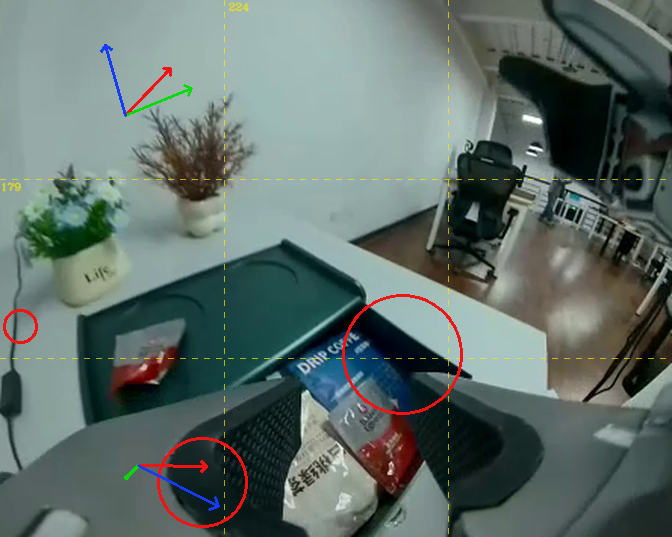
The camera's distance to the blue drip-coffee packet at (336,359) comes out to 0.190 m.
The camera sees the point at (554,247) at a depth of 2.563 m.
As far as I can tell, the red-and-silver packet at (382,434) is 0.143 m from the camera.
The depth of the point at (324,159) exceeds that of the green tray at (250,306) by 1.171 m.
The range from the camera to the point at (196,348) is 0.152 m.
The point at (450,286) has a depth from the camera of 1.628 m.
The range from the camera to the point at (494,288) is 1.646 m.
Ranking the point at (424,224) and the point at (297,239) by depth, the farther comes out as the point at (424,224).
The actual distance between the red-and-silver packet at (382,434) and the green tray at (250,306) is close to 0.149 m.
